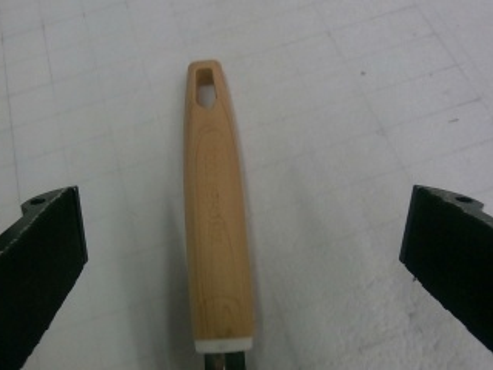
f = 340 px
The longest measurement of the wooden handle at (216,235) is around 119 millimeters.
Relative to the camera, the wooden handle at (216,235) sits at a depth of 120 millimeters.
The estimated width of the wooden handle at (216,235) is 22 millimeters.
